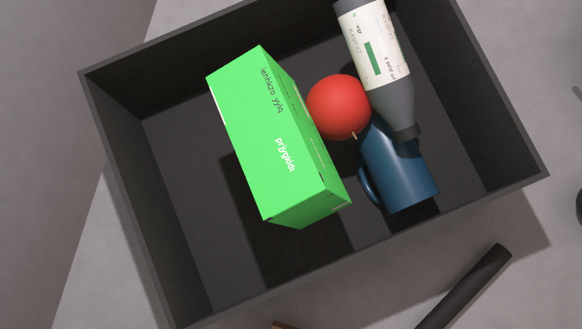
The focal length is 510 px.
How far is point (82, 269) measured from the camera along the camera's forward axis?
2.231 feet

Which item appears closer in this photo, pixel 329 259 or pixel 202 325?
pixel 202 325

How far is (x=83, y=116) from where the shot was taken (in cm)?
102.5

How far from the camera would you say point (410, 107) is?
0.541 metres

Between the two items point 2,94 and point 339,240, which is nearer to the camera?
point 339,240

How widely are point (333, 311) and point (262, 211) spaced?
25.6 cm

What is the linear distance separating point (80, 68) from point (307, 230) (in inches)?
23.20

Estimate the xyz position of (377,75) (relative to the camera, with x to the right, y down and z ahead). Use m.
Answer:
(0.090, -0.092, 0.528)

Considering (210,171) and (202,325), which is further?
(210,171)

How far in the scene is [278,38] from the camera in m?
0.659

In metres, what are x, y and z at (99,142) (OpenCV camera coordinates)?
(-0.421, -0.049, 1.115)

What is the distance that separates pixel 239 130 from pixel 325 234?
241 mm

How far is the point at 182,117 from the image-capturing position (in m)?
0.705

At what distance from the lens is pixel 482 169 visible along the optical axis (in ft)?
2.109

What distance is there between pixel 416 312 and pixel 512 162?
22.6 centimetres

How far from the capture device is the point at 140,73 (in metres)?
0.595

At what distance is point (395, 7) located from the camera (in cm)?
70.2
